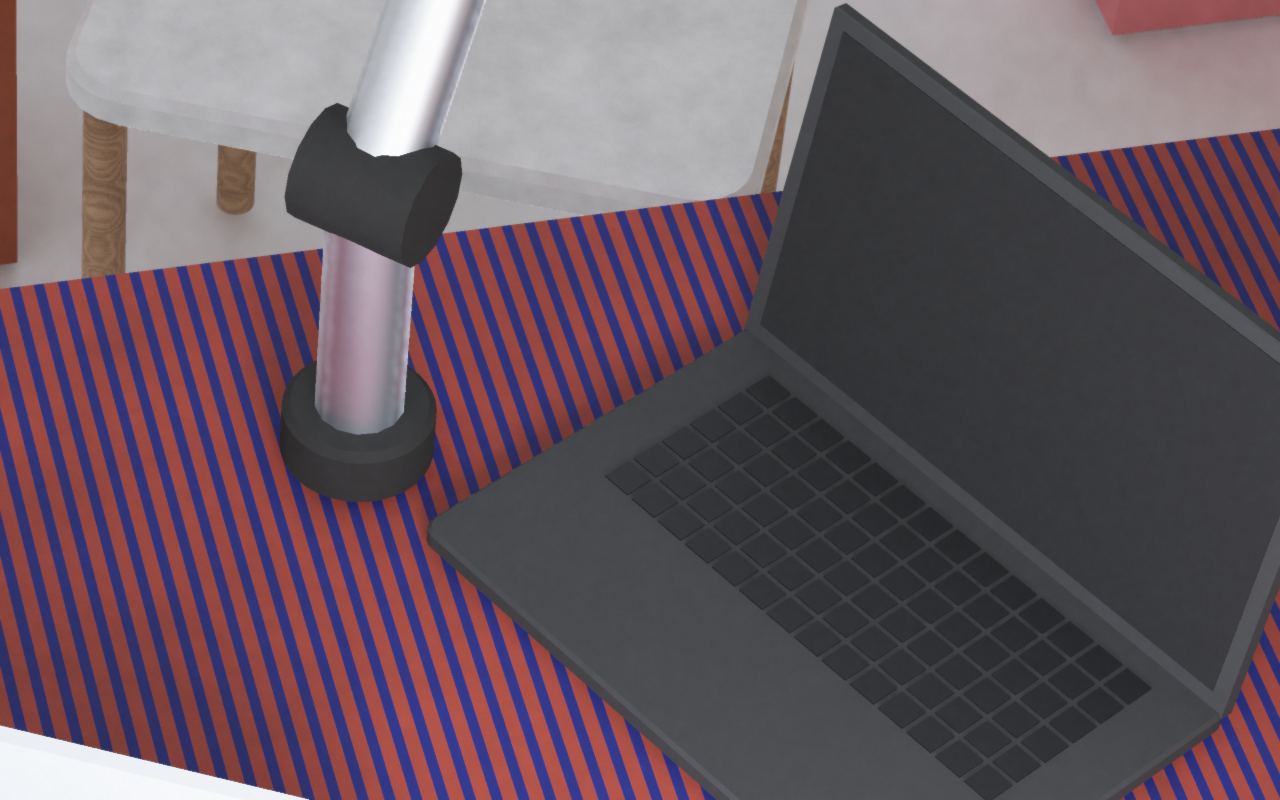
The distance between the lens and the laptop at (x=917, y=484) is 2.45 metres.
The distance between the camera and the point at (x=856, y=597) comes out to 2.39 metres.
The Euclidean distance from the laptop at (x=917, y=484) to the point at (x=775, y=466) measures 0.07 metres.
